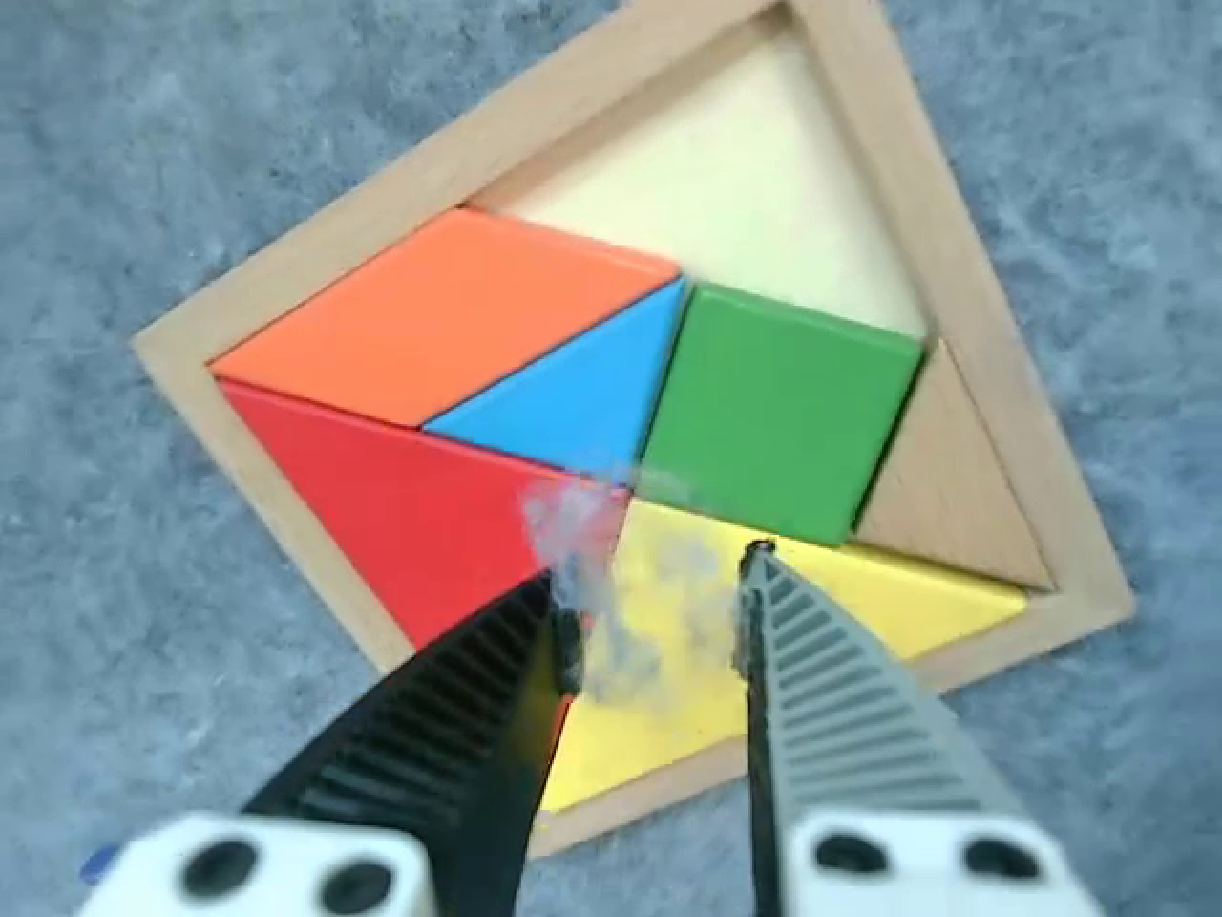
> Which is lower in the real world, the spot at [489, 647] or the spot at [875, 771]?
the spot at [489, 647]
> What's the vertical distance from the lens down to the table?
approx. 135 mm
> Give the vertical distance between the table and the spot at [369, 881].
approx. 81 mm
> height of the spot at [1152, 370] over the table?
approx. 0 mm
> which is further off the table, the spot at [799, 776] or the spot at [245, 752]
the spot at [799, 776]
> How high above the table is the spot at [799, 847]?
approx. 77 mm
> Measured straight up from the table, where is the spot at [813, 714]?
approx. 57 mm
